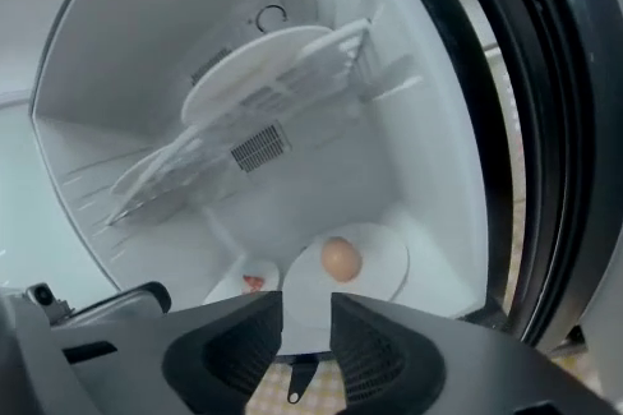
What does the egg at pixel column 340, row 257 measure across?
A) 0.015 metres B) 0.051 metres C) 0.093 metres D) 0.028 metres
B
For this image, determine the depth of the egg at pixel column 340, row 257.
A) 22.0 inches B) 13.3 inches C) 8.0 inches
C
